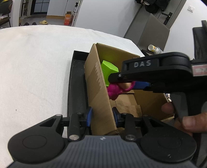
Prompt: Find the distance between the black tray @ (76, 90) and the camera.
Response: 9.3 inches.

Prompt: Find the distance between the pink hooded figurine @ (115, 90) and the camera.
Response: 6.6 inches.

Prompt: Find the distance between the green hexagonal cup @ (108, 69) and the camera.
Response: 9.1 inches.

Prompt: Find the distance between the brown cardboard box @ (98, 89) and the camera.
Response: 5.9 inches.

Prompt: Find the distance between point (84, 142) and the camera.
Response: 2.2 inches.

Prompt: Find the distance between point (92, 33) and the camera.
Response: 21.7 inches.

